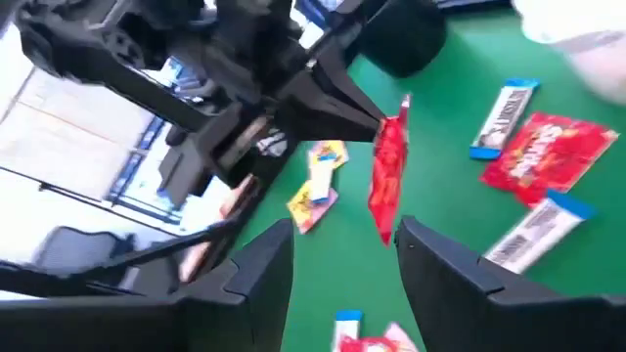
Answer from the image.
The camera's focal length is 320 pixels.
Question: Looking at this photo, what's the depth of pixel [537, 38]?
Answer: 229 mm

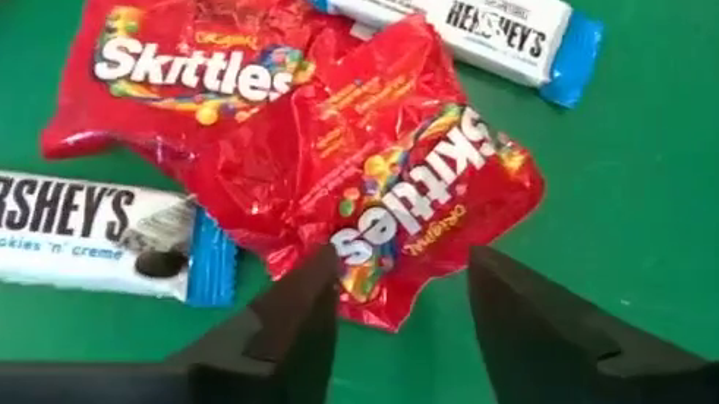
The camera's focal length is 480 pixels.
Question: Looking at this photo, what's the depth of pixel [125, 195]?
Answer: 132 mm

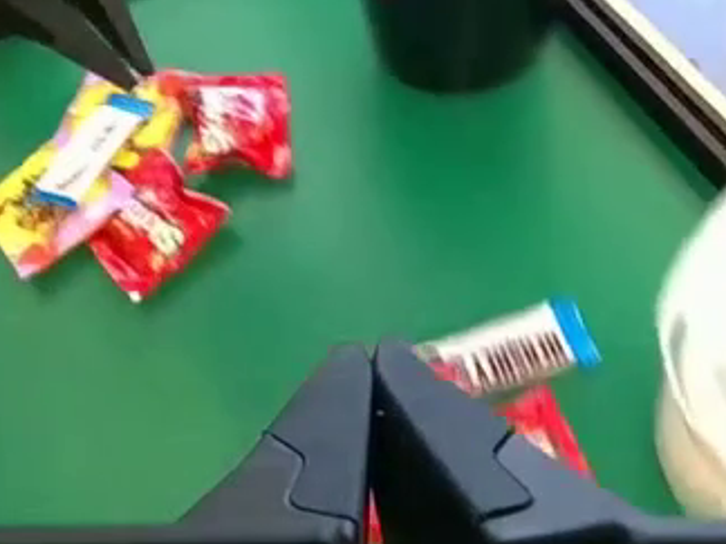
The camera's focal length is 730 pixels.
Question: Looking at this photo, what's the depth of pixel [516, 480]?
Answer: 66 mm

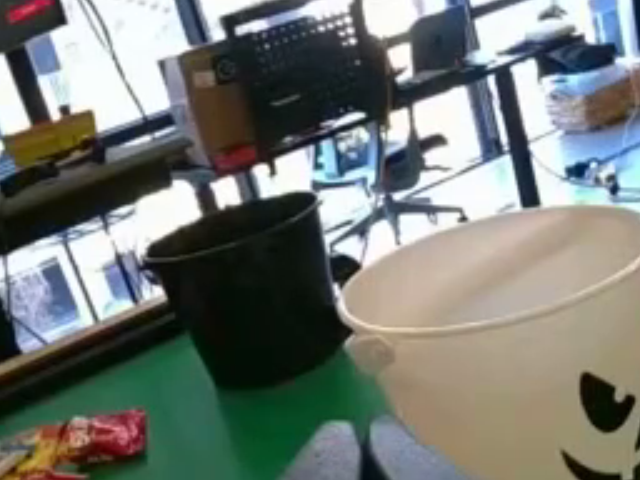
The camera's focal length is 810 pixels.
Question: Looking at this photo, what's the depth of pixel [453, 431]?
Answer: 344 mm

